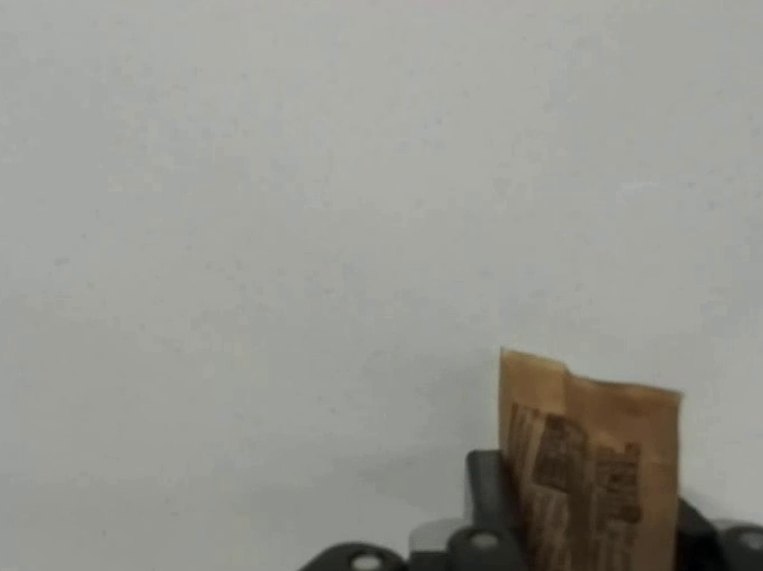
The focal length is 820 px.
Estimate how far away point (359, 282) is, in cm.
17.1
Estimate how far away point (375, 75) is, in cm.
16.2
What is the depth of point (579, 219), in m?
0.160
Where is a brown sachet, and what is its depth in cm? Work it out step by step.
Location: (602, 508)
Edges: (521, 519), (677, 520)
Size in pixels = sqrt((677 - 521)^2 + (520 - 519)^2) = 156 px
Physical size ≈ 2.6 cm
Depth = focal length * physical size / size in pixels = 820 * 2.6 / 156 = 13.7 cm
